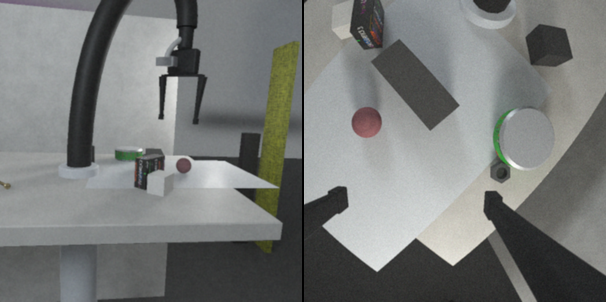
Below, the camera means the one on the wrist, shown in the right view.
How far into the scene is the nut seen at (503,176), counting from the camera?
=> 27.4 cm
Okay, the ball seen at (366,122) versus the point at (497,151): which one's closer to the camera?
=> the ball seen at (366,122)
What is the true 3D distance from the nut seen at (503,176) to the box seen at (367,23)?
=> 26.6 cm
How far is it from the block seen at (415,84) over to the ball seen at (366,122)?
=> 7.2 cm
